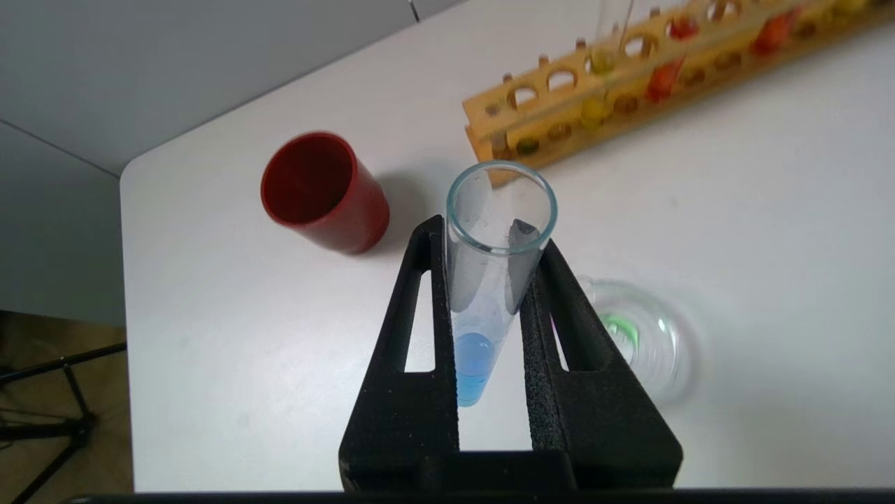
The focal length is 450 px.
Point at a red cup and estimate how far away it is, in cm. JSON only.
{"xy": [321, 191], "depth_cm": 41.6}
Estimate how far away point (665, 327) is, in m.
0.34
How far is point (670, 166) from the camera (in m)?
0.38
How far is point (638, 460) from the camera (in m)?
0.07
